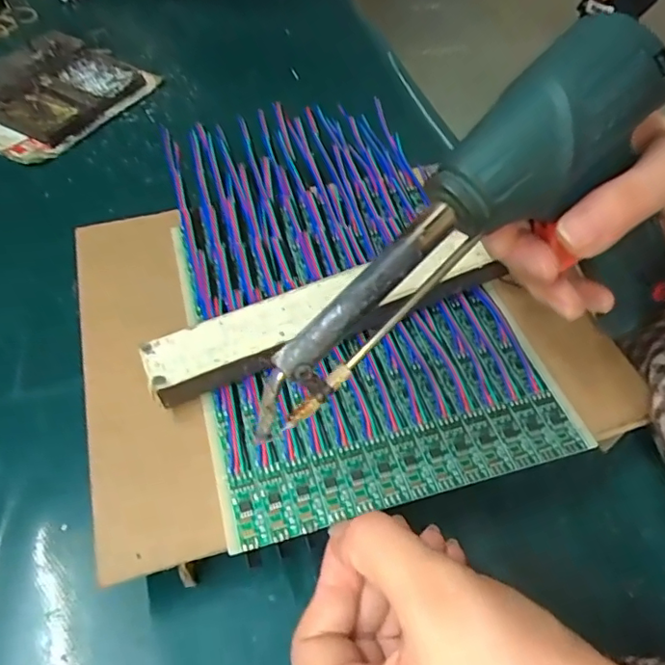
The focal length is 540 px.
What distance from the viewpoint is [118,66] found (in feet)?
1.549

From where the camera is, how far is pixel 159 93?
0.478m

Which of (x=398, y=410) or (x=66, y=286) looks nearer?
(x=398, y=410)

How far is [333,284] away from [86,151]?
0.271m

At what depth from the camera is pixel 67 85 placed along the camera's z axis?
0.458 meters

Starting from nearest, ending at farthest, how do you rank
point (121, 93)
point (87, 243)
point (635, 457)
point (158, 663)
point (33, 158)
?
point (158, 663) → point (635, 457) → point (87, 243) → point (33, 158) → point (121, 93)

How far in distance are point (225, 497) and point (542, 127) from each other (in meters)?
0.185

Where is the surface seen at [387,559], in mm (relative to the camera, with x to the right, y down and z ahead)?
(18, 74, 178)

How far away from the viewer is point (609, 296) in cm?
22.8

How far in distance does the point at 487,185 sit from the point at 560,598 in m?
0.186

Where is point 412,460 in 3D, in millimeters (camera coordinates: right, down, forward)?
(35, 56, 238)

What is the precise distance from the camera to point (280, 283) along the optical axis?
29.3 cm

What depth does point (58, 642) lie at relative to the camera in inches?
8.78

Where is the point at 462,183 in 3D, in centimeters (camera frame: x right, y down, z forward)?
(4.4, -5.1, 18.6)

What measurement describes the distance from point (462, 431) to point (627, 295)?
9.9cm

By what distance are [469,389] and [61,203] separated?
0.317 meters

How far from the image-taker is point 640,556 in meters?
0.254

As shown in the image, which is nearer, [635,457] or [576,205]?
[576,205]

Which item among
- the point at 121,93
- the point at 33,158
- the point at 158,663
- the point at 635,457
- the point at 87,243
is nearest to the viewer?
the point at 158,663

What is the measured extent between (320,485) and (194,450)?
0.194 feet

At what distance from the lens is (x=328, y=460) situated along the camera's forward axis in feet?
0.784

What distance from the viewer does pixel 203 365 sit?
0.241 meters

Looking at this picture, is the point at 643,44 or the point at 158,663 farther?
the point at 158,663
